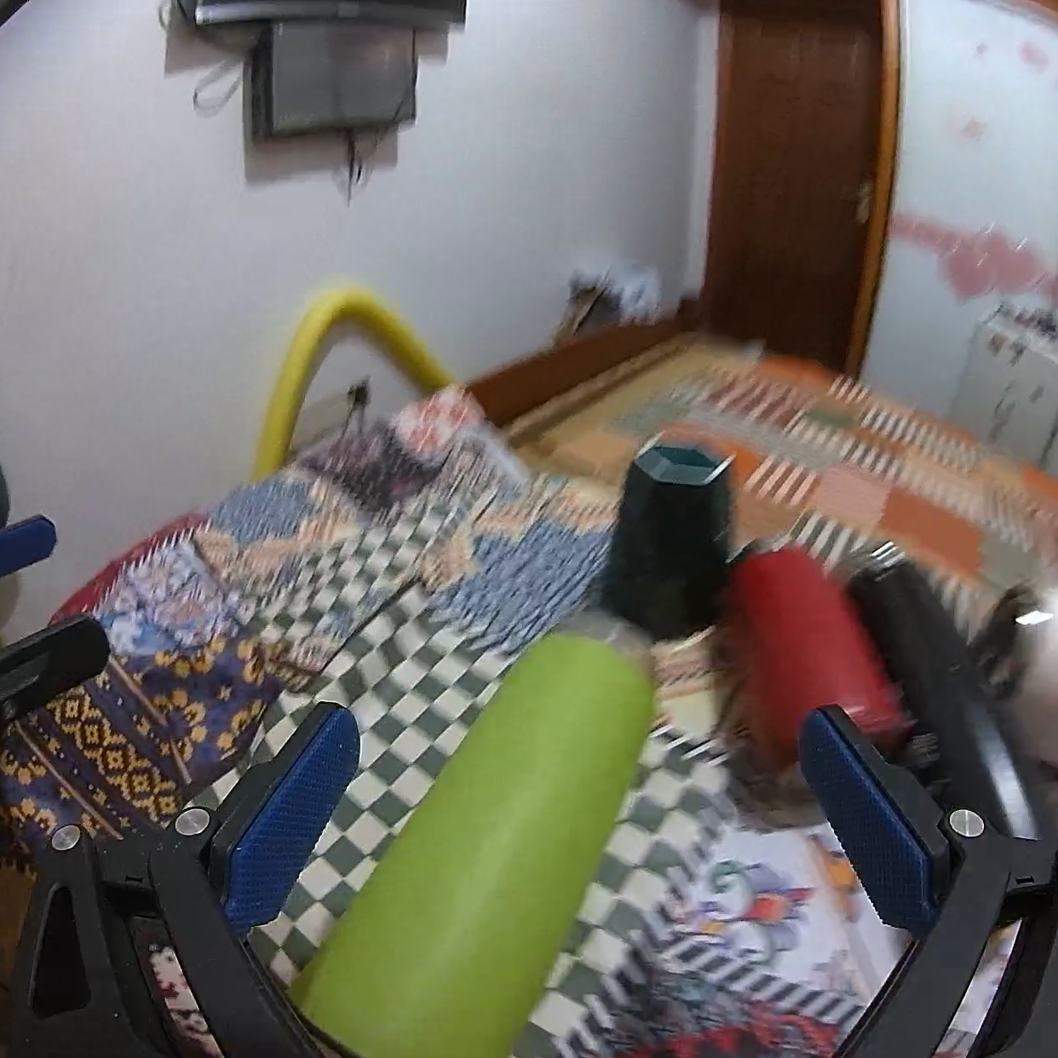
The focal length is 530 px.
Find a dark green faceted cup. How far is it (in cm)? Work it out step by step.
Location: (673, 546)
Endpoints: (611, 531), (731, 554)
Span in pixels = √((731 − 611)² + (554 − 531)²) = 122 px
Actual span ≈ 6.1 cm
Distance from the camera = focal length × actual span / span in pixels = 530 × 6.1 / 122 = 26.5 cm
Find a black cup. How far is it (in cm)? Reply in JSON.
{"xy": [933, 648], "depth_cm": 18.4}
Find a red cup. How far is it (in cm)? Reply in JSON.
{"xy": [813, 657], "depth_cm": 18.8}
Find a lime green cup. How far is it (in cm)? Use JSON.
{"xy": [498, 836], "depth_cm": 12.8}
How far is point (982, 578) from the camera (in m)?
0.582
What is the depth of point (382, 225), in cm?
103.0
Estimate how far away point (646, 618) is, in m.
0.271
